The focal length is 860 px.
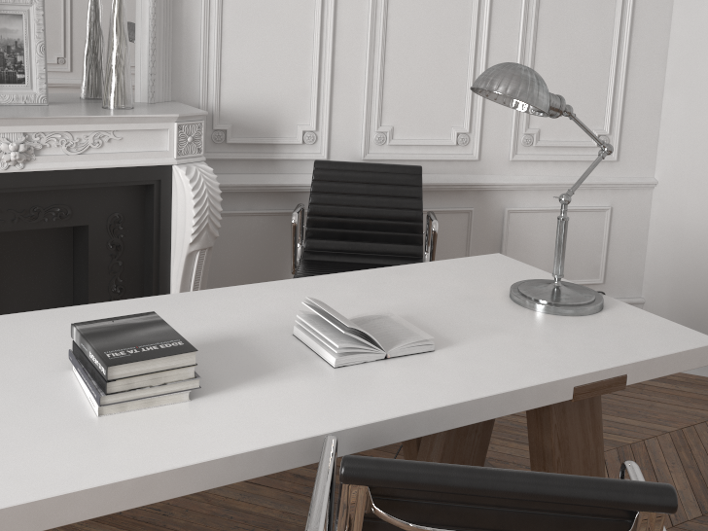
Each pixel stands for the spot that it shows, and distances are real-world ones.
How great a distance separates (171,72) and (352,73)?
0.82 meters

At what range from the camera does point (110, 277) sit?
136 inches

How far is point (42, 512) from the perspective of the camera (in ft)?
4.79

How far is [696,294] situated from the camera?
4.34m

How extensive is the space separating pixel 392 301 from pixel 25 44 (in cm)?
185

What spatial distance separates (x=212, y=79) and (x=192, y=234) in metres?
0.79

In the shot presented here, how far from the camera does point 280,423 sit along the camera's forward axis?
1749 mm

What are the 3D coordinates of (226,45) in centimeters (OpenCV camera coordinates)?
(-56, -97, 369)

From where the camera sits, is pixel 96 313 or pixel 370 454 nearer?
pixel 96 313

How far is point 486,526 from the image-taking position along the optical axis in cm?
136

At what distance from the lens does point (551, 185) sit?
428 centimetres

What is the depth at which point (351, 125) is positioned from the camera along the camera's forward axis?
3945 mm

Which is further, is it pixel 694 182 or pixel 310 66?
pixel 694 182

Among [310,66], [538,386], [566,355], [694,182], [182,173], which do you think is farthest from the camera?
[694,182]

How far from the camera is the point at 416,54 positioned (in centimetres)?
393

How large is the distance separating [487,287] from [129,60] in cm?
168

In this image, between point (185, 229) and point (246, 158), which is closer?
point (185, 229)

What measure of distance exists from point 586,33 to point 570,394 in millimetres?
2586

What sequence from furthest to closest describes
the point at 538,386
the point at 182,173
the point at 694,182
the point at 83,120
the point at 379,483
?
the point at 694,182
the point at 182,173
the point at 83,120
the point at 538,386
the point at 379,483

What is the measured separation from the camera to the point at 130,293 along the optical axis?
3529mm

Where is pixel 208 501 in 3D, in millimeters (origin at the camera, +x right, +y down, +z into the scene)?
(-465, 745, 2854)

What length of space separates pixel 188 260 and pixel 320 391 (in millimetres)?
1637

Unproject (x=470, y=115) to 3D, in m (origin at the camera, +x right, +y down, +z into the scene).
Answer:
(0.56, -0.72, 4.07)
